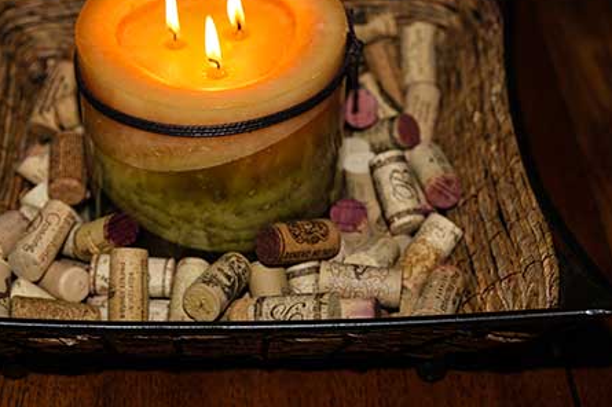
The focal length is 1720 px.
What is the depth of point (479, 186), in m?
0.994
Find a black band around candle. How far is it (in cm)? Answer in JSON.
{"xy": [239, 125], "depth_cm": 89.1}
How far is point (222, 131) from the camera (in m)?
0.891
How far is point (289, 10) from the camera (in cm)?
94.8
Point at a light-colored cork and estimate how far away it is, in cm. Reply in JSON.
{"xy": [296, 307], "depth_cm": 92.4}
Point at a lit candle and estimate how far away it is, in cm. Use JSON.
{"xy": [213, 94], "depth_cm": 89.2}
